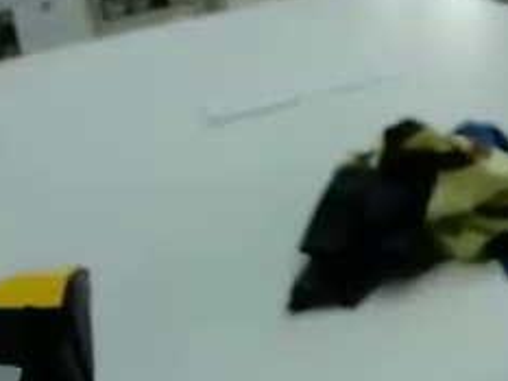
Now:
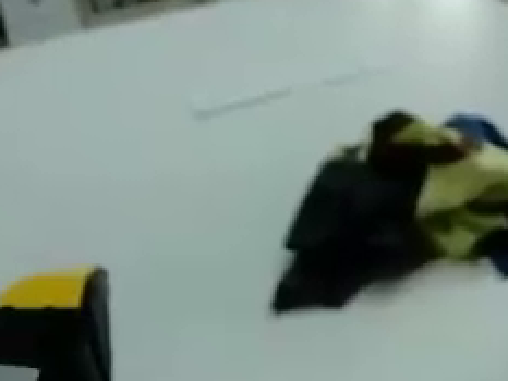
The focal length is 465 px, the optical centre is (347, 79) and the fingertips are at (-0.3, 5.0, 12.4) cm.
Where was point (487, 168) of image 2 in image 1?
[495, 174]
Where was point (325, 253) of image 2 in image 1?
[339, 256]
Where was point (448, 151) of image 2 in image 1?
[457, 157]
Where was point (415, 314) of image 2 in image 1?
[426, 315]
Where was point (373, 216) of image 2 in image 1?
[384, 220]
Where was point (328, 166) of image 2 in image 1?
[340, 172]
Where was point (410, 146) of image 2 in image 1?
[421, 153]
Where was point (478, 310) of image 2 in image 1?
[487, 311]
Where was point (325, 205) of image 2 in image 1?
[338, 210]
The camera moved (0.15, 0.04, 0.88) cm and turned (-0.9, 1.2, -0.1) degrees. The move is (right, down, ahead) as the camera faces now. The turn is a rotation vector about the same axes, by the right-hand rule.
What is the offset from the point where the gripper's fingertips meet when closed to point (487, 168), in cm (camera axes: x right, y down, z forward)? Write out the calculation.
In image 1: (495, 174)
Lens distortion: small
Corrected for the turn = (495, 174) rotated by (0.9, -1.2, 0.1) degrees = (484, 166)
Shift in x = 484 - 487 = -3 px, too small to triangulate
Depth by eye ≈ 32.8 cm
Right of the camera ≈ 10.4 cm
Down from the camera ≈ 6.6 cm
From the fingertips = (right, down, depth) - fingertips = (10.4, 6.6, 32.8) - (-0.3, 5.0, 12.4) = (10.7, 1.6, 20.4) cm
Would closing now pinch that exact spot? no
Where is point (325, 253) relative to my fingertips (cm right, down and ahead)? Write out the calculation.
In image 1: (339, 256)
Lens distortion: small
Corrected for the turn = (339, 256) rotated by (0.9, -1.2, 0.1) degrees = (329, 248)
Shift in y = 248 - 253 = -5 px, too small to triangulate
Depth by eye ≈ 32.3 cm
Right of the camera ≈ -1.6 cm
Down from the camera ≈ 12.8 cm
From the fingertips = (right, down, depth) - fingertips = (-1.6, 12.8, 32.3) - (-0.3, 5.0, 12.4) = (-1.3, 7.8, 19.9) cm
Would closing now pinch that exact spot? no
